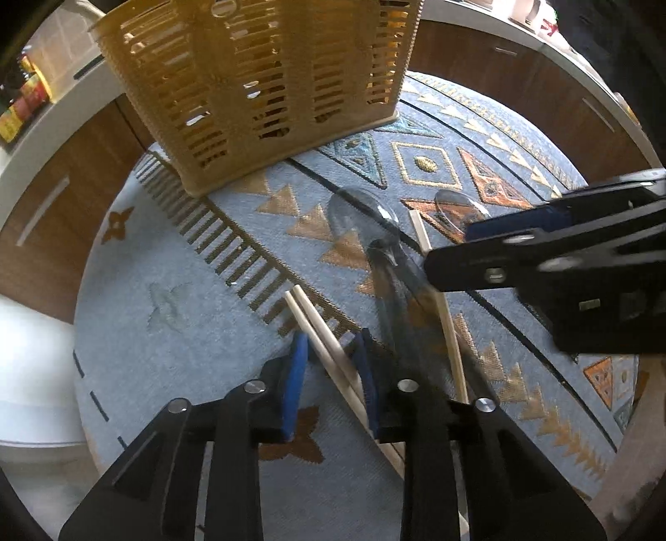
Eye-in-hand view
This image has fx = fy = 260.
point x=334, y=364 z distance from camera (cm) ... 12.0
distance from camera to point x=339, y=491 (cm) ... 9.8
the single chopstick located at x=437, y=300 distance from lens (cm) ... 13.3
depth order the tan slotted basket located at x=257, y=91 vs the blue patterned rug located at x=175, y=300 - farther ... blue patterned rug
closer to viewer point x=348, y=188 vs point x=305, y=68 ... point x=305, y=68
